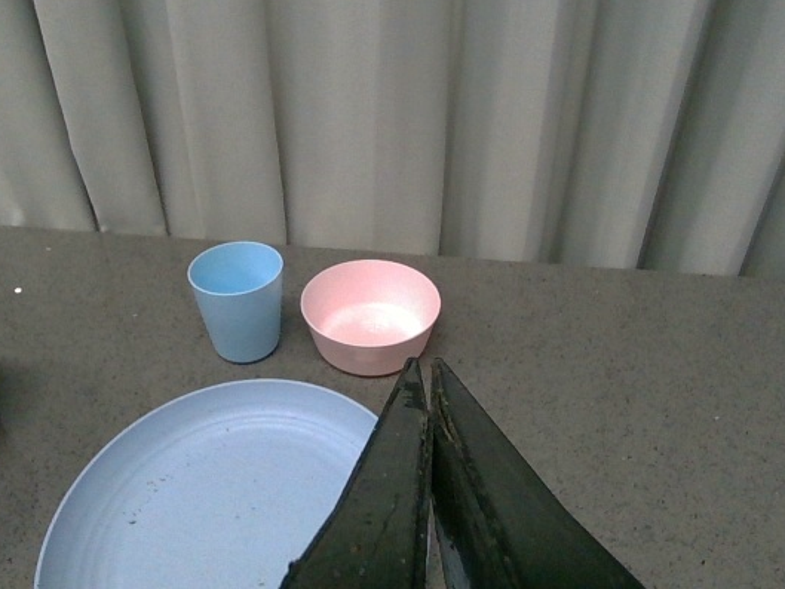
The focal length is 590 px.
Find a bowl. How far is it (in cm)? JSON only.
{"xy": [371, 310], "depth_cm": 55.9}
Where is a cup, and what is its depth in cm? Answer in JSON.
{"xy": [233, 276], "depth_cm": 52.1}
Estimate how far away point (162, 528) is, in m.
0.373
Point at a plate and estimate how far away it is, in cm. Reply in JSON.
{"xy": [217, 488], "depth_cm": 39.7}
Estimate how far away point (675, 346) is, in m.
0.524
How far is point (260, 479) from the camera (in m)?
0.402
